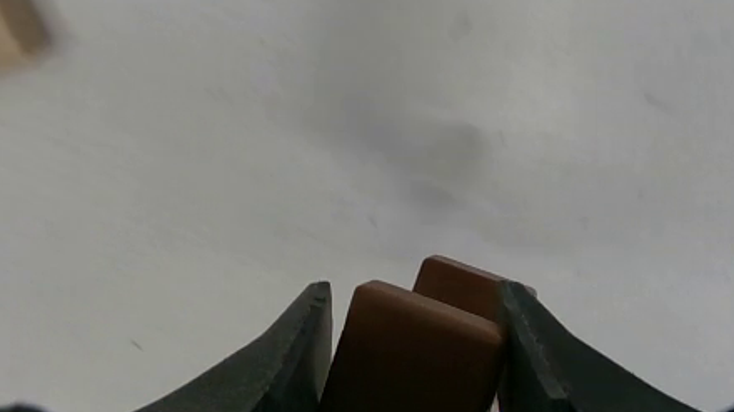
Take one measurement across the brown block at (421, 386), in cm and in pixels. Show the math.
Physical size ≈ 2.9 cm
Edge pixels: (334, 356), (490, 411)
Apparent size = √((490 - 334)² + (411 - 356)²) = 165 px
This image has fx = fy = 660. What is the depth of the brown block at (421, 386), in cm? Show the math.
Depth = focal length · physical size / apparent size = 660 · 2.9 / 165 = 11.6 cm
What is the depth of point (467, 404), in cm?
11.4
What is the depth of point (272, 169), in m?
0.199
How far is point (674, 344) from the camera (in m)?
0.238
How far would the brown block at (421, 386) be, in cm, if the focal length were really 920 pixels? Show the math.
Depth = focal length · physical size / apparent size = 920 · 2.9 / 165 = 16.2 cm
